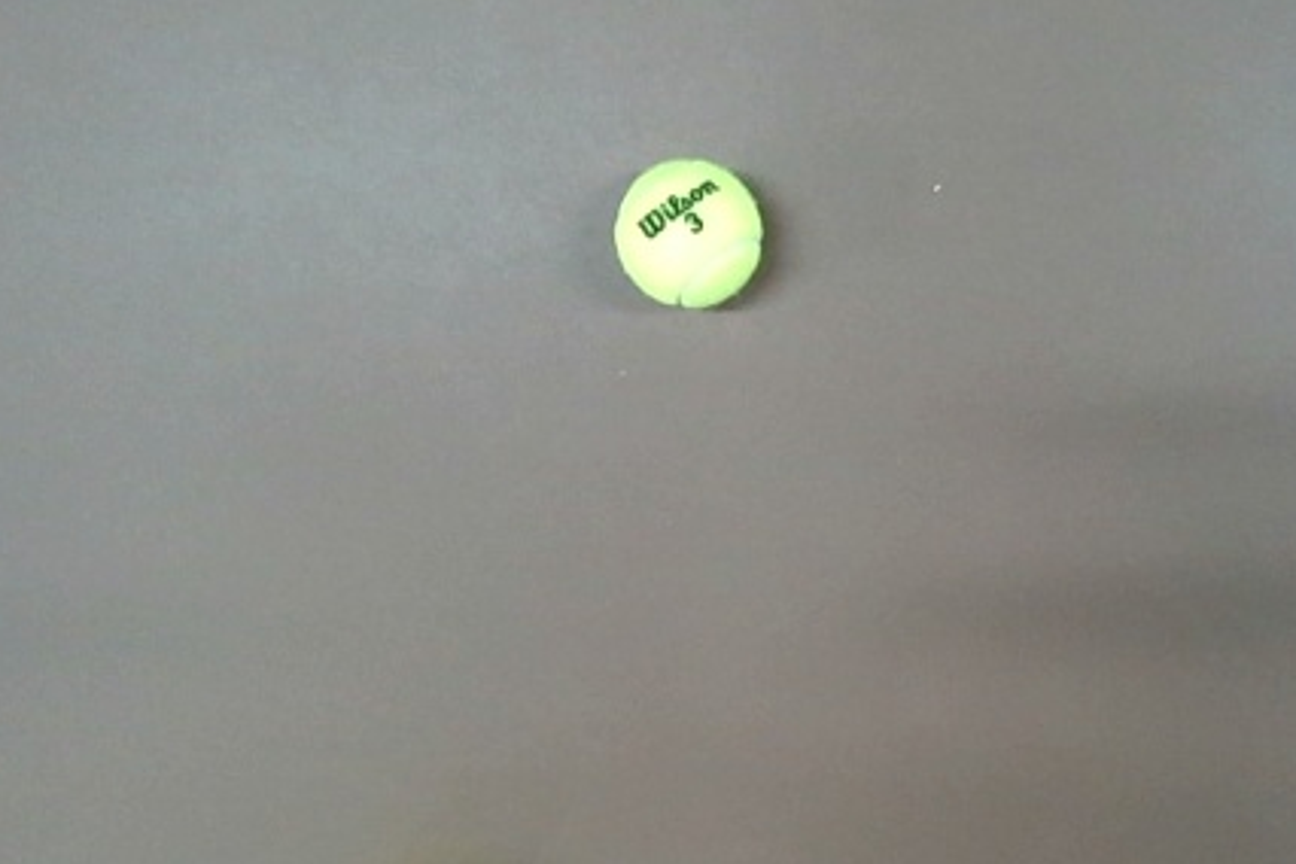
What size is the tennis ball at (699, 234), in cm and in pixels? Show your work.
Actual size ≈ 6.5 cm
Endpoints: (619, 219), (760, 247)
Size in pixels = √((760 - 619)² + (247 - 219)²) = 144 px
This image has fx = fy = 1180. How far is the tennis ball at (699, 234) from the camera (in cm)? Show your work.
Depth = focal length × actual size / size in pixels = 1180 × 6.5 / 144 = 53.3 cm
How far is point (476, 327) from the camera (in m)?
0.603
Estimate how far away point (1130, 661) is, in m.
0.635
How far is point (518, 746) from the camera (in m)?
0.652
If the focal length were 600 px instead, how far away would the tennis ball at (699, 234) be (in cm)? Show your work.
Depth = focal length × actual size / size in pixels = 600 × 6.5 / 144 = 27.1 cm
